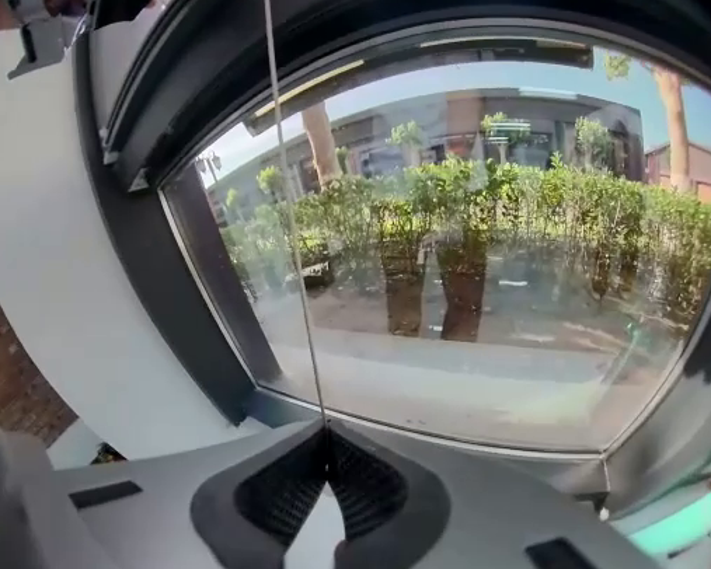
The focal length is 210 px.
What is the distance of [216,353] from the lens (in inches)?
17.26

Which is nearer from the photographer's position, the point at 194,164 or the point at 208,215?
the point at 194,164

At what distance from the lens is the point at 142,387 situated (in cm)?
29.0

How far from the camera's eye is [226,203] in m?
0.404

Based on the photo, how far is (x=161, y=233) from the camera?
0.331m

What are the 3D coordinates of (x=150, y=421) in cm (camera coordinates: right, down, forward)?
(-46.6, 30.1, 29.0)

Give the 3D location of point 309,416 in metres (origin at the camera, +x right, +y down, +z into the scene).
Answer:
(-0.102, 0.303, 0.420)

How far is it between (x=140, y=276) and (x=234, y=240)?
0.717 ft

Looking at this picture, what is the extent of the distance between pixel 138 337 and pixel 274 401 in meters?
0.365

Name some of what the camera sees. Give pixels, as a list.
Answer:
- thin pull cord (295,234)

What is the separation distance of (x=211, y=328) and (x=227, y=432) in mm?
328

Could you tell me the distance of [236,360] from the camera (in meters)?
0.485

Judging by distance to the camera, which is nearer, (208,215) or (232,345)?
(208,215)

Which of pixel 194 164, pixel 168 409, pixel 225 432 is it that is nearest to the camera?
pixel 194 164

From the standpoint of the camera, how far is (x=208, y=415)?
1.373 ft

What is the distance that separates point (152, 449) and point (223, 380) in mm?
262

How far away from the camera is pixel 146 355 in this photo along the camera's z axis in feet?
1.015

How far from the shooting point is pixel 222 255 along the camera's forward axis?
451 mm
